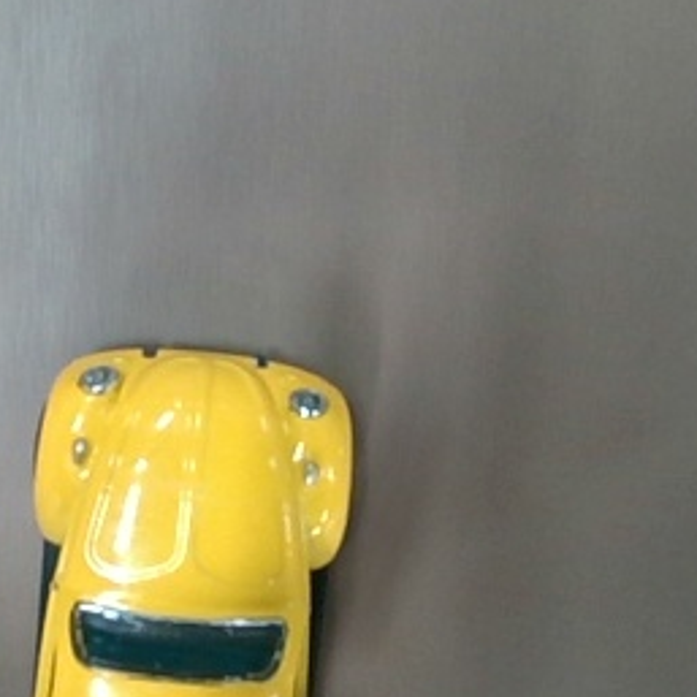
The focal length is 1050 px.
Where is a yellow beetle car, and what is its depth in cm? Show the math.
Location: (191, 465)
Edge pixels: (39, 668), (304, 683)
Size in the image = √((304 - 39)² + (683 - 668)²) = 265 px
Actual size ≈ 3.7 cm
Depth = focal length · actual size / size in the image = 1050 · 3.7 / 265 = 14.7 cm
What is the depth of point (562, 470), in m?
0.171
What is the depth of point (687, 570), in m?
0.173
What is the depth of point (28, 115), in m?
0.166
